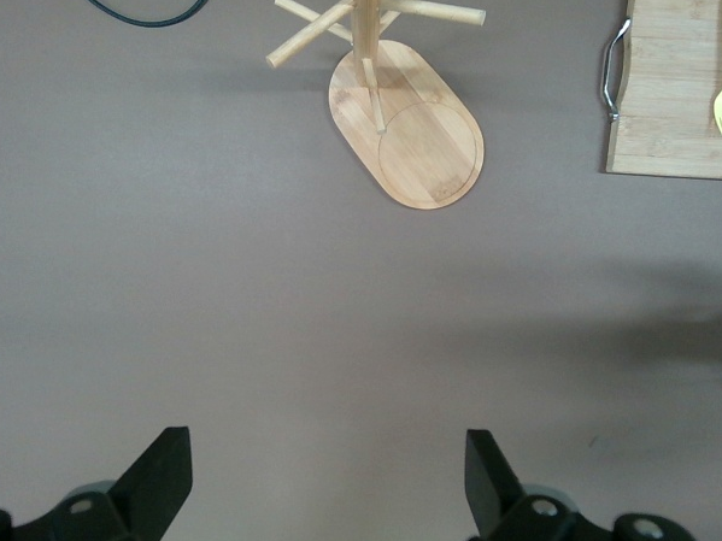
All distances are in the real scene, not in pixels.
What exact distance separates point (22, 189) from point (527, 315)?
26.30 inches

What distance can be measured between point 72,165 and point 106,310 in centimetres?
18.8

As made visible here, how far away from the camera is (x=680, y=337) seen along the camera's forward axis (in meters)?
0.613

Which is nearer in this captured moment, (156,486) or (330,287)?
(156,486)

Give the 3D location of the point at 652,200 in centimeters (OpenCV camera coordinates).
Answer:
(36.8, -8.8, 59.1)

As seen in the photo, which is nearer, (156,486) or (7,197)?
(156,486)

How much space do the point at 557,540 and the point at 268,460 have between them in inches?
23.75

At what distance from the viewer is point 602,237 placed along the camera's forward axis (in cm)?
59.7

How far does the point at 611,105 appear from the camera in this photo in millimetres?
569

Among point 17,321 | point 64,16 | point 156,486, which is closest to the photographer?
point 156,486

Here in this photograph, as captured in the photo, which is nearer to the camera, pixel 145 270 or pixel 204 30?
pixel 204 30

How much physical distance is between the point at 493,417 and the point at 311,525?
297 mm

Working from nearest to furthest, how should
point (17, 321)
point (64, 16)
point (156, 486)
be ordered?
point (156, 486) < point (64, 16) < point (17, 321)

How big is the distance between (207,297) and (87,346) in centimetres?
17.9

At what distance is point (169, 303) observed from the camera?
0.606 metres

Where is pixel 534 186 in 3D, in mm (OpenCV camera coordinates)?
(218, -106, 588)

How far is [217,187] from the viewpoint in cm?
58.8

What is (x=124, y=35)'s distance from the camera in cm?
56.5

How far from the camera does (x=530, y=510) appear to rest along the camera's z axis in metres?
0.104

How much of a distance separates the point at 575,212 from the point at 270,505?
1.864 feet

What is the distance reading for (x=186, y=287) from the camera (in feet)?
1.981

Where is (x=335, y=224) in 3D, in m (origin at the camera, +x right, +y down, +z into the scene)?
(-0.032, -0.058, 0.594)

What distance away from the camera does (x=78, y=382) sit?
62.0 centimetres
